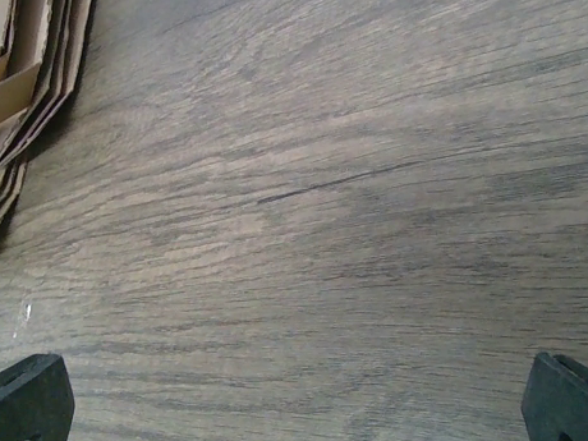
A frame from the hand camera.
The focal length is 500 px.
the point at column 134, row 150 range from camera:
30.1 centimetres
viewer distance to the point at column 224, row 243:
23.0 centimetres
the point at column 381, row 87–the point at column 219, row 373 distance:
13.6 centimetres
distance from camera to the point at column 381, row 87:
20.4 centimetres
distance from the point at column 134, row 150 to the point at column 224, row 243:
11.0 centimetres
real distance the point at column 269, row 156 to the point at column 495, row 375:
13.3 centimetres
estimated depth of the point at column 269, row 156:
23.1 centimetres
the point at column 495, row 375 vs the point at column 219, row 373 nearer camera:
The point at column 495, row 375
